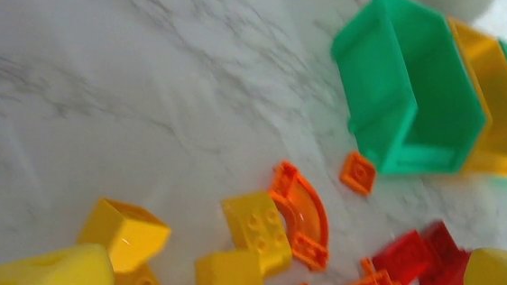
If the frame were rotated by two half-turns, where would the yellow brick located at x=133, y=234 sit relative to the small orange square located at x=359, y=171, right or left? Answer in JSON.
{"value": "left"}

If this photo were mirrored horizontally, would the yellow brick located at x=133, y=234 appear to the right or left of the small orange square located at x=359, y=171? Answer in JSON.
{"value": "right"}

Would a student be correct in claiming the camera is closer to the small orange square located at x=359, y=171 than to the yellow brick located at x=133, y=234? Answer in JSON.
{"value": "no"}

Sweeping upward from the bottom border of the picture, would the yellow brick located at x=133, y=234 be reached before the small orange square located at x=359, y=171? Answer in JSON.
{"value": "yes"}

